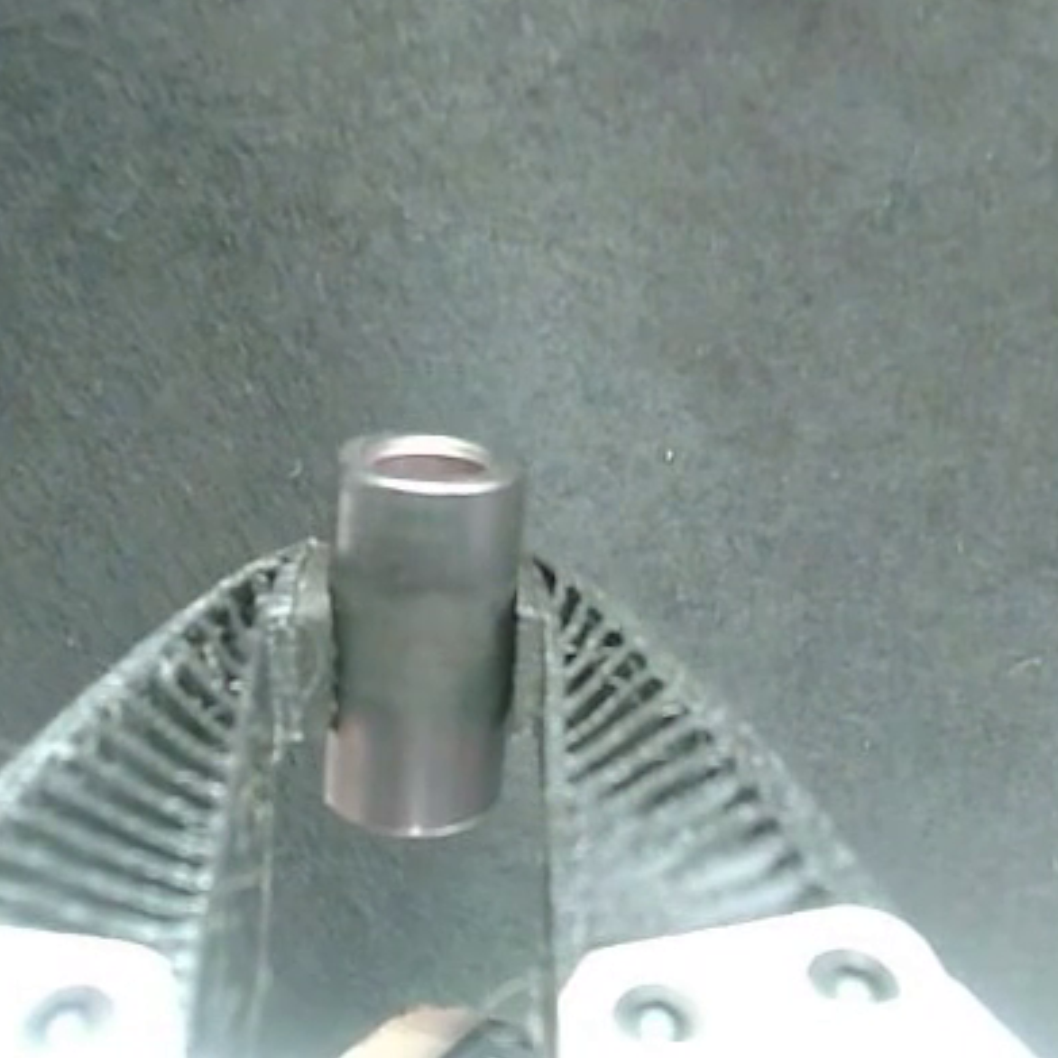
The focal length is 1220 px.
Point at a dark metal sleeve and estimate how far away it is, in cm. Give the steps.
Position in the image: (428, 634)
Edges: (411, 833), (433, 436)
Size in the image = √((433 - 411)² + (833 - 436)²) = 398 px
Real size ≈ 4.1 cm
Distance from the camera = focal length · real size / size in the image = 1220 · 4.1 / 398 = 12.6 cm
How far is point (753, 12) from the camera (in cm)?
23.0
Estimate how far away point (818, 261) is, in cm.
22.6
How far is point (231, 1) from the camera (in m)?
0.24
